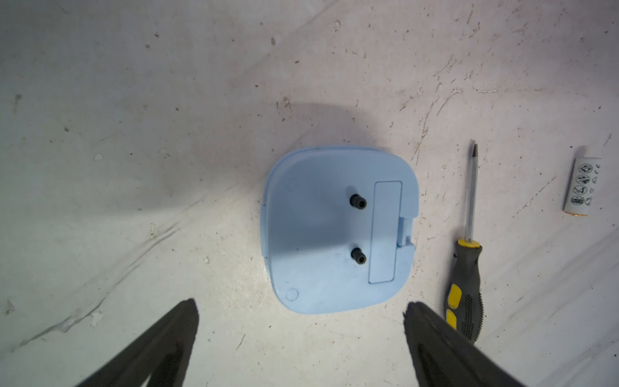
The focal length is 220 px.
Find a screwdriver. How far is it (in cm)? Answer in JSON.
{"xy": [463, 301], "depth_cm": 17.6}
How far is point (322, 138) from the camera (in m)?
0.147
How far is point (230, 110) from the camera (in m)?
0.132
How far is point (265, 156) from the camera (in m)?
0.142
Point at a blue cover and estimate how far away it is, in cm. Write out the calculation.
Pixel: (312, 227)
Endpoints: (339, 146), (339, 311)
Span in pixels = 311 - 146 = 165 px
True span ≈ 9.0 cm
Depth = focal length * true span / span in pixels = 220 * 9.0 / 165 = 12.0 cm
